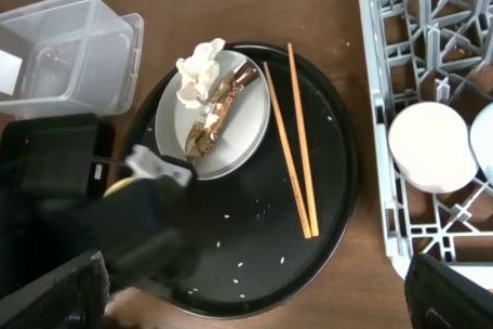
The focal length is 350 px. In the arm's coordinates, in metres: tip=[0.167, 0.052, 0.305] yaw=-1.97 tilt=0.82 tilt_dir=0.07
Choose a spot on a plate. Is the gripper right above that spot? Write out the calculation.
Plate: at (245, 126)
Where the gripper would land: (382, 251)
Error right in the image ≈ -0.161 m
Error up in the image ≈ 0.161 m
Image right, in the arm's axes = (cos(yaw), sin(yaw)) = (cos(-1.97), sin(-1.97)) = (-0.389, -0.921)
Image up, in the arm's axes = (-sin(yaw), cos(yaw)) = (0.921, -0.389)
Move = error right × image right + error up × image up = -0.161 × (-0.389, -0.921) + 0.161 × (0.921, -0.389) = (0.211, 0.086) m
Target = tip + move = (0.167, 0.052) + (0.211, 0.086) = (0.378, 0.138) m
Length of the move = √(0.211² + 0.086²) = 0.228 m
Lined up (within 0.02 m)? 0.228 ≥ 0.02, so no
